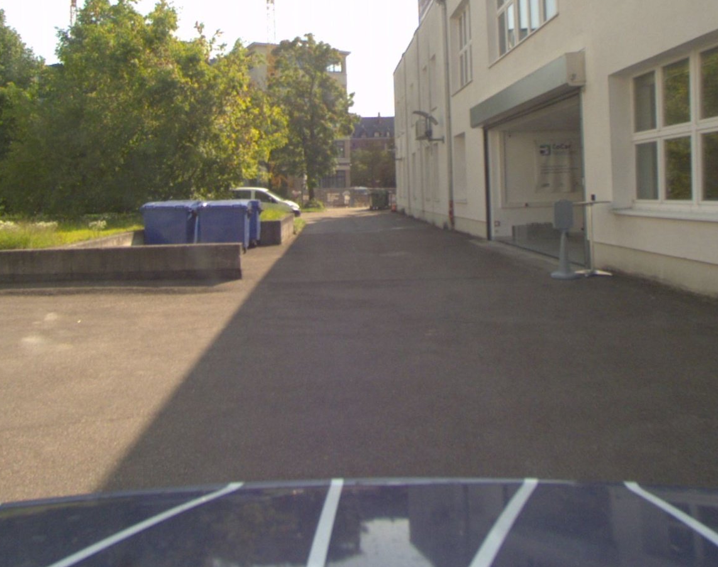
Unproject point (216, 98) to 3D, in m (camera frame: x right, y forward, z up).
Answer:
(-4.54, 17.33, 5.90)

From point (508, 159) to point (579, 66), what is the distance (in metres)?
6.50

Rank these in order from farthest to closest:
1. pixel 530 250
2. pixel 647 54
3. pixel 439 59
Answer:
pixel 439 59 → pixel 530 250 → pixel 647 54

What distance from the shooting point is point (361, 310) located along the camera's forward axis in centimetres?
784

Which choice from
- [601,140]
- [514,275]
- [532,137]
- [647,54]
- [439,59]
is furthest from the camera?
[439,59]

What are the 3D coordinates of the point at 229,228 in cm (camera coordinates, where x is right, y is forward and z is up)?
(-310, 1348, 136)

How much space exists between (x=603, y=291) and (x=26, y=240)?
9.28m

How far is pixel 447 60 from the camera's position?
1952 cm

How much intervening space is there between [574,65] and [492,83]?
5365mm

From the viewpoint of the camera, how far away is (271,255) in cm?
1477

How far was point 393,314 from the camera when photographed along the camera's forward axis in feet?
24.6

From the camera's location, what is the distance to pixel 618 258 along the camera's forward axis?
29.5 feet

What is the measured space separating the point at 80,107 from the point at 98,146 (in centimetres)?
136

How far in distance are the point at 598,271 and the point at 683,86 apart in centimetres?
317

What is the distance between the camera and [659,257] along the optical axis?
25.6 ft

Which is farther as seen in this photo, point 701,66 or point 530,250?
point 530,250

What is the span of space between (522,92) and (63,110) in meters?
13.8

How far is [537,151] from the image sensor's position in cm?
1582

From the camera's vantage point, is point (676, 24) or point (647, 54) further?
point (647, 54)

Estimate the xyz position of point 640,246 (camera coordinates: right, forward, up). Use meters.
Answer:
(3.97, 8.27, 0.56)

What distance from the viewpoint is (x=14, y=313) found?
26.8 feet

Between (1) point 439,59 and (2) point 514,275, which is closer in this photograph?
(2) point 514,275

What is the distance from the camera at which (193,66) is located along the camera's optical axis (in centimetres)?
1666
